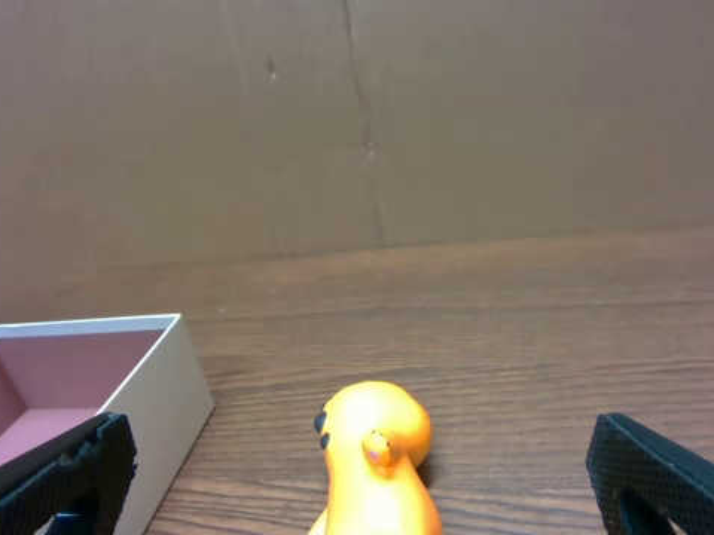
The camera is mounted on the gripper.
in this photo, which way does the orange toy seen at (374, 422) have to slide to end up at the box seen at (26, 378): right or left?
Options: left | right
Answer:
left
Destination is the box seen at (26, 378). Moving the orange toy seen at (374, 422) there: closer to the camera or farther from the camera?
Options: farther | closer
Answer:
farther
